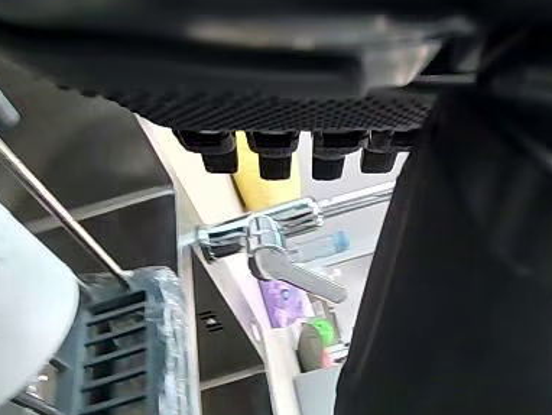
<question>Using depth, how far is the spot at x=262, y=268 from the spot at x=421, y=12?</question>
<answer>0.460 m.</answer>
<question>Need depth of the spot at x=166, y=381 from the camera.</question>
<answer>0.260 m.</answer>
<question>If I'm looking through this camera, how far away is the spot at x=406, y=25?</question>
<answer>0.045 m.</answer>
